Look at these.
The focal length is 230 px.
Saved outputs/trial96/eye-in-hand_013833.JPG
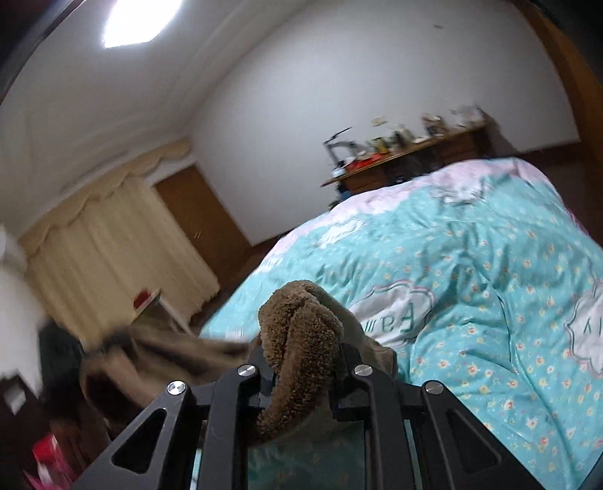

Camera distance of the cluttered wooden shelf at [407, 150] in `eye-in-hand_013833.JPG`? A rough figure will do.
1.8 meters.

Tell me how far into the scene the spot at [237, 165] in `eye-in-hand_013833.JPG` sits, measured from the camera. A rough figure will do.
3.1 meters.

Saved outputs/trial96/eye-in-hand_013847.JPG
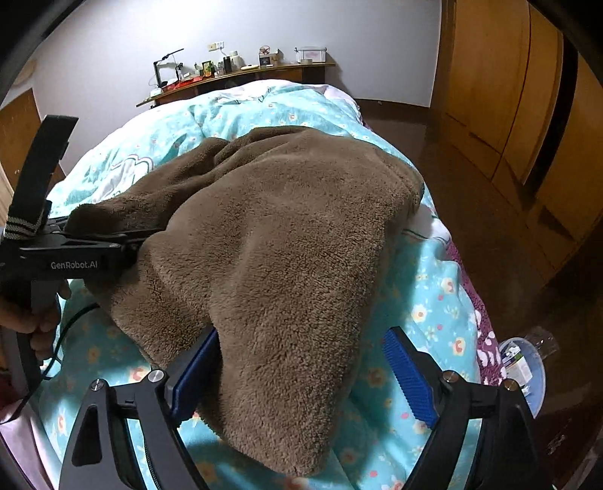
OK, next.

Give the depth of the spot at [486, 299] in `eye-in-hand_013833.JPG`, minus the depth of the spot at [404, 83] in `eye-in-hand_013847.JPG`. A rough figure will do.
-1.7 meters.

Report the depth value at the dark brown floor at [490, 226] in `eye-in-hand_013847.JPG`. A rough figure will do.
1.1 meters.

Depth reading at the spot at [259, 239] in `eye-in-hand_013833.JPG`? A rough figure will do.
3.9 meters.

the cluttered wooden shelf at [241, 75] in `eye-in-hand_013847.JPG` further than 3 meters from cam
No.

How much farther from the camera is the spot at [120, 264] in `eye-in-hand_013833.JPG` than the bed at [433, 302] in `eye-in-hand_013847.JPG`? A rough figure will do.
2.1 meters.

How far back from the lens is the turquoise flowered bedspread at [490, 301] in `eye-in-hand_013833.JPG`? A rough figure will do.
0.3 meters.

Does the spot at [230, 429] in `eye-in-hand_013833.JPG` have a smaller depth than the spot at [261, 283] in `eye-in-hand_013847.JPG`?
Yes.

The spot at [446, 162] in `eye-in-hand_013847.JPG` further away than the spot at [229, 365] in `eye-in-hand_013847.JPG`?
Yes.

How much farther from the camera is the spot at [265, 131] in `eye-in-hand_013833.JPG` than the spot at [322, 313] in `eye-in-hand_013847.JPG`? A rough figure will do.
2.6 meters.

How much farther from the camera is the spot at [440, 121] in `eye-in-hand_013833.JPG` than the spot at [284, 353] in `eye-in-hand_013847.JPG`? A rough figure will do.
1.7 meters.

